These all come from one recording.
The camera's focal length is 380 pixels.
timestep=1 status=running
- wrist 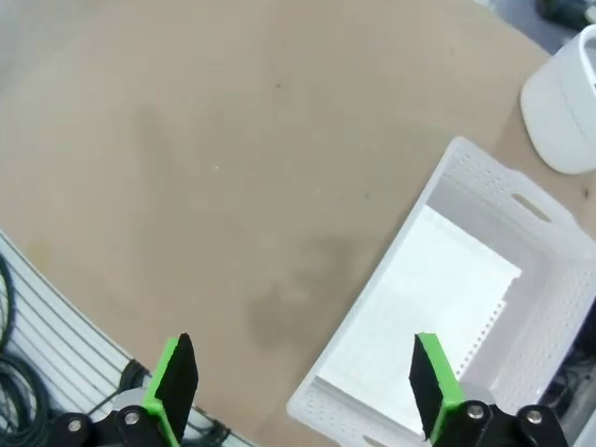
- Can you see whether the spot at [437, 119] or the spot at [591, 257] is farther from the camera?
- The spot at [437, 119] is the farther one.
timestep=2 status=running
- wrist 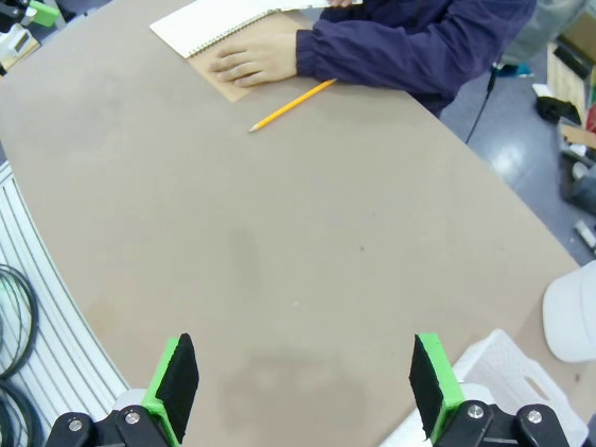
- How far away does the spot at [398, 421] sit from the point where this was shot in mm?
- The depth is 419 mm.
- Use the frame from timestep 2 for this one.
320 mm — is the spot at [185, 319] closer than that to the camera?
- no
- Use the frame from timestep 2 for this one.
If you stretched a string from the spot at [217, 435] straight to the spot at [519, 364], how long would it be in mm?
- The distance is about 370 mm.
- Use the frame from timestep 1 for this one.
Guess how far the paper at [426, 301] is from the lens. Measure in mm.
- Roughly 380 mm from the viewpoint.
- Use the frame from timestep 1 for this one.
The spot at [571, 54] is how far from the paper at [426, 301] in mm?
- approx 293 mm
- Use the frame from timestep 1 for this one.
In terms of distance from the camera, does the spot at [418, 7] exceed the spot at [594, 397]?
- no
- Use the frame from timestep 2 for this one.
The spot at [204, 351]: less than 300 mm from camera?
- no
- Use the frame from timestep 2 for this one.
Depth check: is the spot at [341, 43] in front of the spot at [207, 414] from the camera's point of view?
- no
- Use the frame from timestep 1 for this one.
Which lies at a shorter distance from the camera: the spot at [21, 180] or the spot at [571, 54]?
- The spot at [571, 54], it seems.
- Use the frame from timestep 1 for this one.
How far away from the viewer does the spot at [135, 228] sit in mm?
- The camera is 407 mm from the spot at [135, 228].
